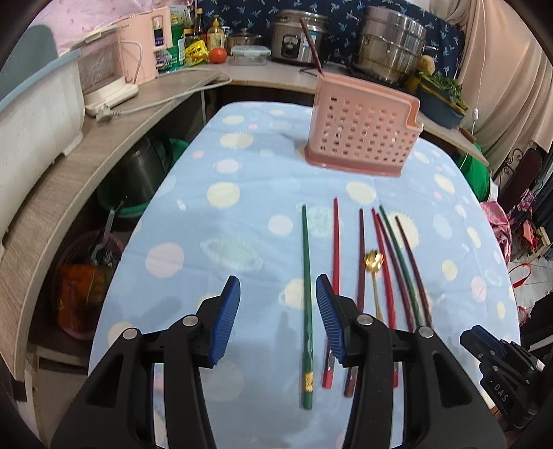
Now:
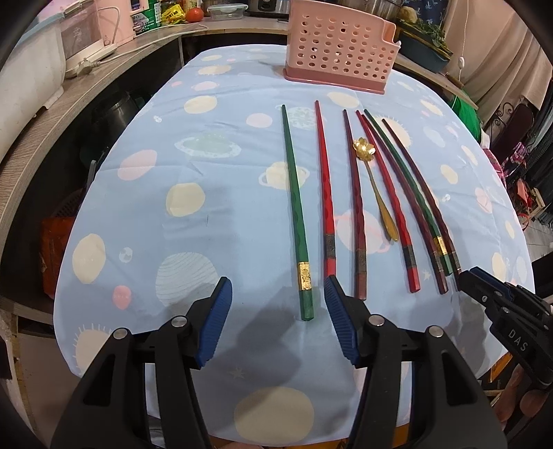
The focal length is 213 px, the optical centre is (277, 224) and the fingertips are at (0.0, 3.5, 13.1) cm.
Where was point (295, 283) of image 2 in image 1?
[300, 386]
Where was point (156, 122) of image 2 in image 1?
[180, 209]
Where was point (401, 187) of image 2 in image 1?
[401, 297]
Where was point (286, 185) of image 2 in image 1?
[301, 304]
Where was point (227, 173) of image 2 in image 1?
[250, 288]
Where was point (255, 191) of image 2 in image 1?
[274, 309]
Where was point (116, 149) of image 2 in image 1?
[141, 232]
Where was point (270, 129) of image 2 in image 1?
[290, 238]
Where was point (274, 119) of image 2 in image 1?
[294, 225]
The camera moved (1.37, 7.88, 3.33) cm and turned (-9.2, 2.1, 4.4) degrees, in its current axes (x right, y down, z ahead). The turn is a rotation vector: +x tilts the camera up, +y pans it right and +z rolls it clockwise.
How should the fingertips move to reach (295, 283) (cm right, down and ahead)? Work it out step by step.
Same point in image 1: (300, 386)
Lens distortion: too large to triangulate
Estimated depth ≈ 14.1 cm
Right of the camera ≈ 1.2 cm
Down from the camera ≈ 4.1 cm
Offset = (right, down, depth) - fingertips = (1.2, 4.1, 14.1) - (0.0, 3.5, 13.1) = (1.2, 0.6, 1.0) cm
Between the fingers? maybe
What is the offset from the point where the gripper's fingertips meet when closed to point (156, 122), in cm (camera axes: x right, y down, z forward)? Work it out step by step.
Same point in image 1: (180, 209)
Lens distortion: too large to triangulate
Estimated depth ≈ 21.7 cm
Right of the camera ≈ -15.4 cm
Down from the camera ≈ -13.0 cm
Offset = (right, down, depth) - fingertips = (-15.4, -13.0, 21.7) - (0.0, 3.5, 13.1) = (-15.4, -16.5, 8.6) cm
Between the fingers? no
